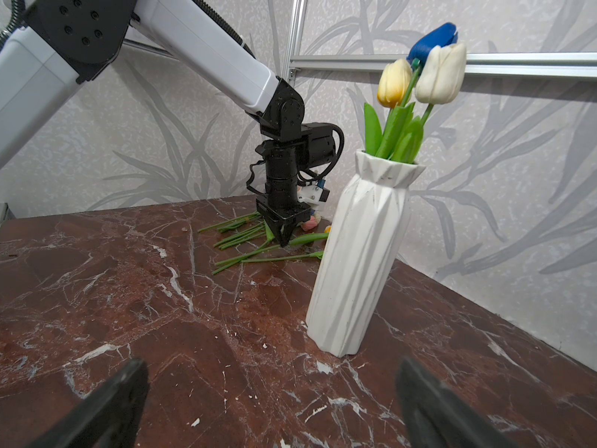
Looking down the gripper's axis, the fingertips are behind the yellow tulip at 396,75 by 24 cm.
From the hand's current position, the white vase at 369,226 is to the right.
With respect to the fingers, the blue tulip at 443,36 is located on the right.
In the gripper frame, the yellow tulip at 396,75's up/down displacement from the approach line is 10 cm up.
The side offset from the fingertips to the yellow tulip at 396,75 works out to 14 cm right.
The end-effector-frame vertical offset from the gripper line to the blue tulip at 443,36 comes out to 13 cm up.
